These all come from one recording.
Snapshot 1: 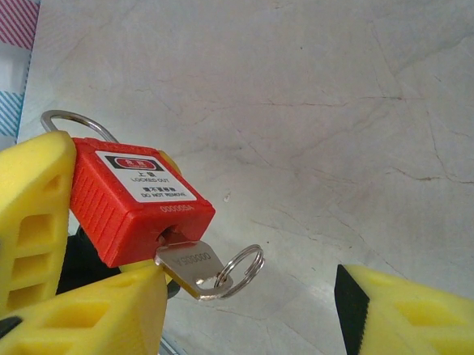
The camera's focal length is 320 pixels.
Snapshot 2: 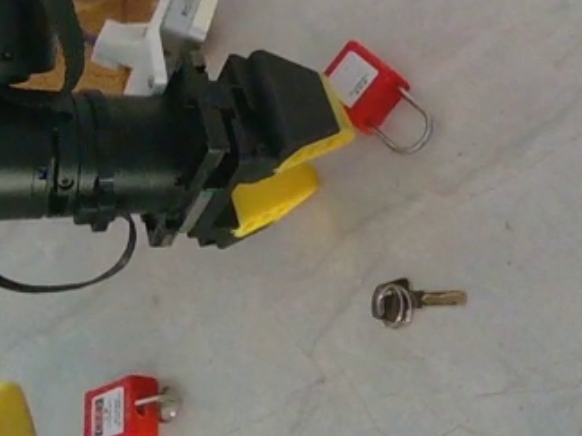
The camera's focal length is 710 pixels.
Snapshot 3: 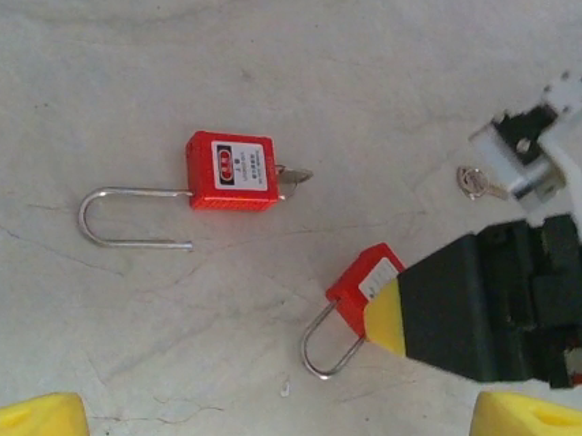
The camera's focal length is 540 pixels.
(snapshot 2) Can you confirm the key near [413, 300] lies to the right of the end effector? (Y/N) Y.
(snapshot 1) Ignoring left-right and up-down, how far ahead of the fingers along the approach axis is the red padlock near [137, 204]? 1.1 centimetres.
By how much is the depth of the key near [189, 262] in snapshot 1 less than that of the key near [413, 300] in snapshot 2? 25.9 centimetres.
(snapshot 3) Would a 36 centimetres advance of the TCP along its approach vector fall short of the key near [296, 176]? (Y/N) N.
